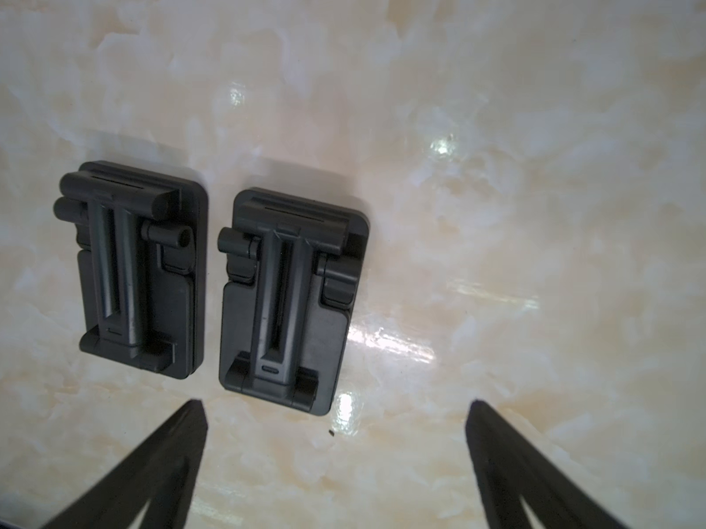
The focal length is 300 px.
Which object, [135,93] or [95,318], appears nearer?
[135,93]

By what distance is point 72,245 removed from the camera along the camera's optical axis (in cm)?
16.9

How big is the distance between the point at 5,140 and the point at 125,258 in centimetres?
10.2

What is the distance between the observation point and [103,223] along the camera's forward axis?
0.135 metres

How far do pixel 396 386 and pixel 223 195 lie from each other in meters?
0.140

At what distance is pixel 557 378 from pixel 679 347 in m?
0.055

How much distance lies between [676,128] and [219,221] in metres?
0.207

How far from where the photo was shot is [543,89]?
124 mm

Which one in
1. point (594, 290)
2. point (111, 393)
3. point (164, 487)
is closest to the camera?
point (164, 487)

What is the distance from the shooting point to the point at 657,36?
0.380 feet

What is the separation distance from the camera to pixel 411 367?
0.174 meters

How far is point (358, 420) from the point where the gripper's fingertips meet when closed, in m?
0.103

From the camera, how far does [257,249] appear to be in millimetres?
135

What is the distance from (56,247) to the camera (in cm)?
17.0

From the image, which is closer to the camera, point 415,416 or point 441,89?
point 441,89

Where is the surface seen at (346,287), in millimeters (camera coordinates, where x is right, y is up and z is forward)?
(-4, -10, 140)

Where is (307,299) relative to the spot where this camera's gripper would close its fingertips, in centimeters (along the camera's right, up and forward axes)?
(-1.7, 3.2, 4.4)

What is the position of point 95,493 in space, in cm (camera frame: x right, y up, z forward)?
(-5.4, -4.5, 6.0)

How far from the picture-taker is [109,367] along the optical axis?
0.646 ft

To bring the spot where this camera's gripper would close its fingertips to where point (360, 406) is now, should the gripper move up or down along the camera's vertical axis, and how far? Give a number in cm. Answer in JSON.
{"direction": "down", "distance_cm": 3.4}

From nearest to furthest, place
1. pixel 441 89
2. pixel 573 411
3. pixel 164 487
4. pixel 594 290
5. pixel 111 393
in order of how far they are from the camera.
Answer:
pixel 164 487 < pixel 441 89 < pixel 594 290 < pixel 573 411 < pixel 111 393

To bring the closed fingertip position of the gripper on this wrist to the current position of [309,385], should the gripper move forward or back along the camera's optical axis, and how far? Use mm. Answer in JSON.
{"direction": "forward", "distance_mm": 64}

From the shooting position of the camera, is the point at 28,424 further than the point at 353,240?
Yes

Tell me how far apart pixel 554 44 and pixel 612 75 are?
2.6cm

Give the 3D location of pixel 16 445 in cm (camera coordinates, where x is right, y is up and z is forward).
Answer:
(-27.8, -14.0, 23.4)

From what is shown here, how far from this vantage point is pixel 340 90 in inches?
5.11

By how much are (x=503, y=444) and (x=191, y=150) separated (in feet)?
0.550
